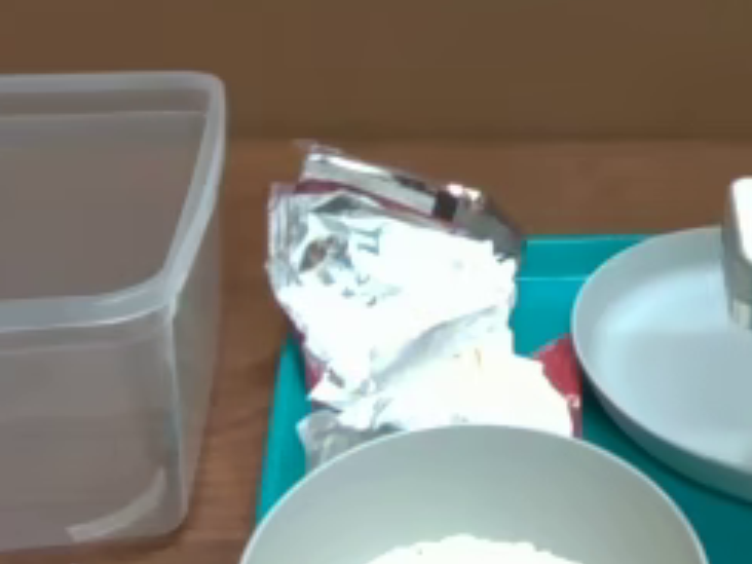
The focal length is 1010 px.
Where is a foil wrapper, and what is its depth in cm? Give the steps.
Pixel: (396, 251)
Opposite edges: (285, 309), (512, 282)
Apparent span = √((512 - 285)² + (309 - 282)²) = 229 px
Physical span ≈ 8.6 cm
Distance = focal length · physical span / apparent span = 1010 · 8.6 / 229 = 37.9 cm
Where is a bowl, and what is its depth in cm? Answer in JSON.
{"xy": [485, 482], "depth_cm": 30.3}
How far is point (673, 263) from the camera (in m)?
0.453
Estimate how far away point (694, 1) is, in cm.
59.0
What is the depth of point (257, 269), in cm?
47.5
